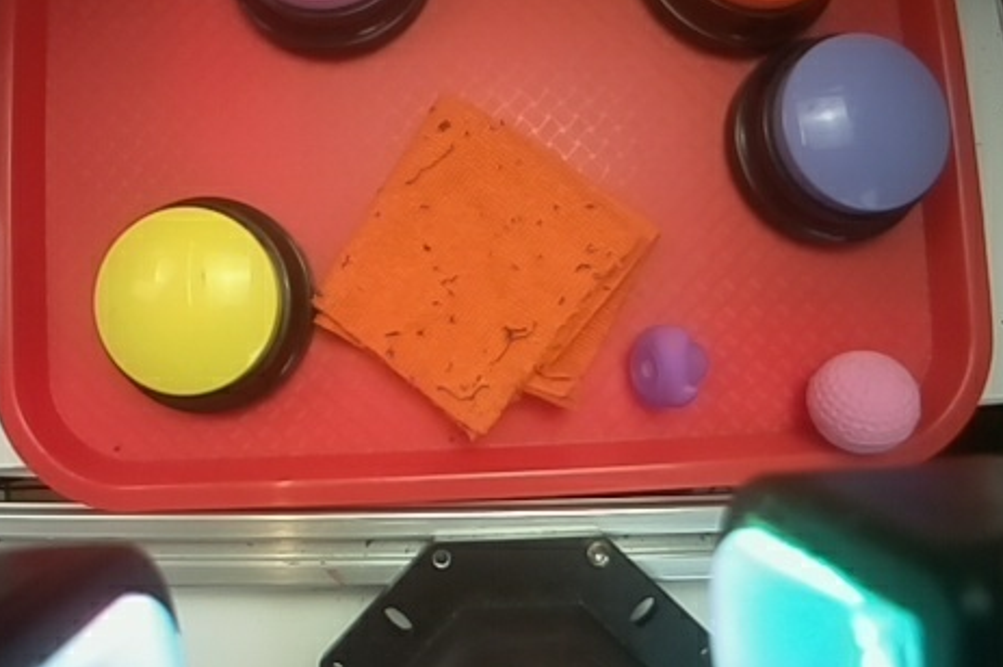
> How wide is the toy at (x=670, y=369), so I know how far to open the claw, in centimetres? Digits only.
2.9
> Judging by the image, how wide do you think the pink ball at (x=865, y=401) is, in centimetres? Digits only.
4.0
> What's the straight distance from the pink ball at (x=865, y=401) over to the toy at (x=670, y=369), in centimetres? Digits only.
7.3
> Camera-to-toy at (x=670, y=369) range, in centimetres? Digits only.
26.9
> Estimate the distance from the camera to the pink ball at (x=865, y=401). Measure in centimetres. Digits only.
26.0
